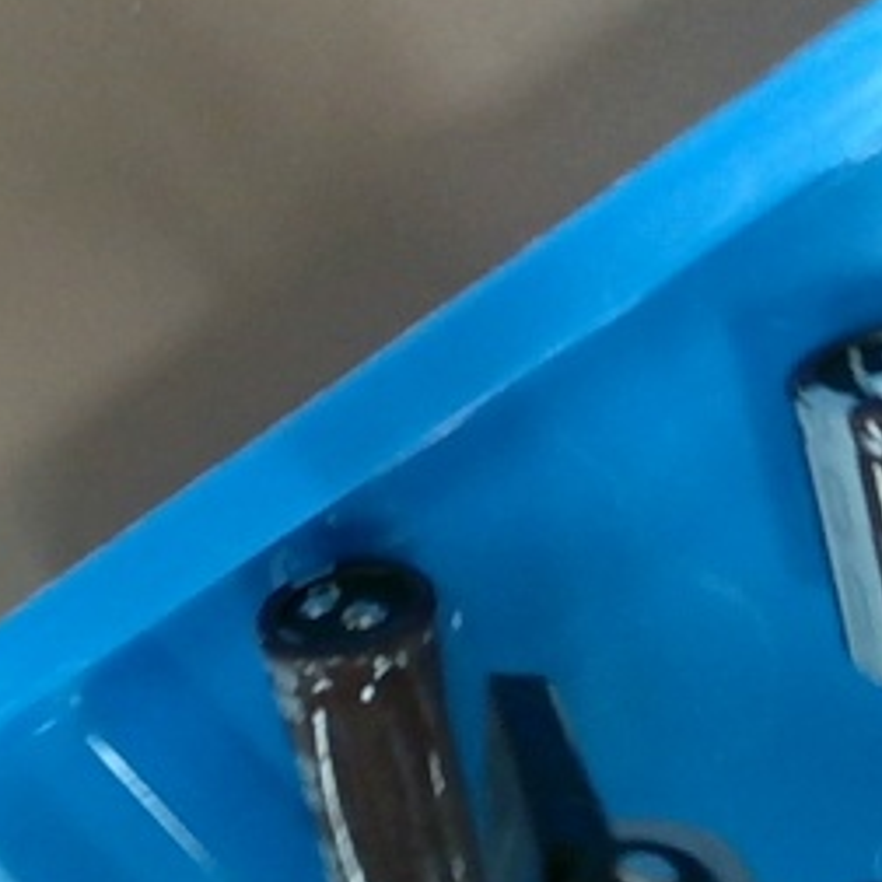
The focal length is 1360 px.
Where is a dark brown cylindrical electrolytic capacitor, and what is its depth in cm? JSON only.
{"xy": [355, 656], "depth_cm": 20.5}
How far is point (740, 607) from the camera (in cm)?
22.2
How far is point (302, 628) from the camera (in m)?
0.21
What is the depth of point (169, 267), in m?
0.22
